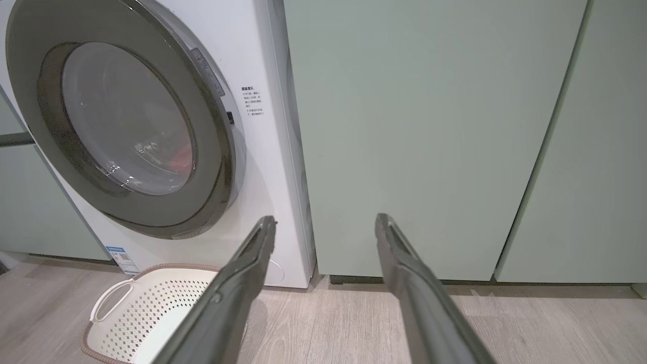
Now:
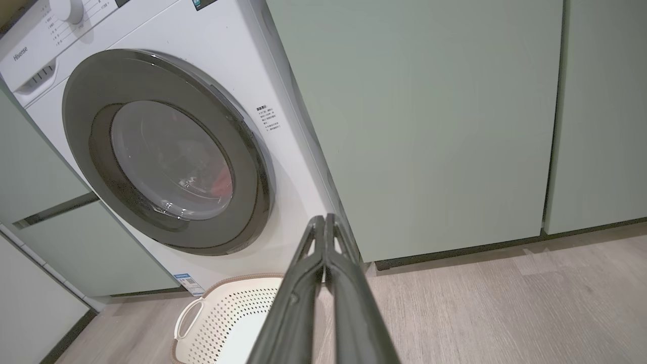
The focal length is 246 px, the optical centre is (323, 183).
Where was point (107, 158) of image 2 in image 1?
[53, 100]
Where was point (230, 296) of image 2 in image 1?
[166, 283]
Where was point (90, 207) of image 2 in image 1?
[22, 149]
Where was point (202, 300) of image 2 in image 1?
[132, 282]
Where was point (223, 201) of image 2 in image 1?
[180, 179]
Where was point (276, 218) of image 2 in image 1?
[236, 210]
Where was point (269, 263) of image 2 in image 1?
[219, 256]
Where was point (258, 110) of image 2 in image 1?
[242, 90]
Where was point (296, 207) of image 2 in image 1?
[262, 202]
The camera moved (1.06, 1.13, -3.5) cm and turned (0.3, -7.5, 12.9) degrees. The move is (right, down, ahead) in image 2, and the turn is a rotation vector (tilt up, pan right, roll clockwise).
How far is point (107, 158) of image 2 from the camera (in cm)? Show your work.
Same point in image 1: (53, 100)
Lens distortion: too large to triangulate
Depth ≈ 55.8 cm
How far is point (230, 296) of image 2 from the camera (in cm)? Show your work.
Same point in image 1: (166, 283)
Lens distortion: small
With the camera's turn undone = (166, 283) rotated by (-0.3, 7.5, -12.9) degrees = (232, 305)
Parallax in y = 305 − 296 = 9 px, too small to triangulate
Depth ≈ 69.5 cm
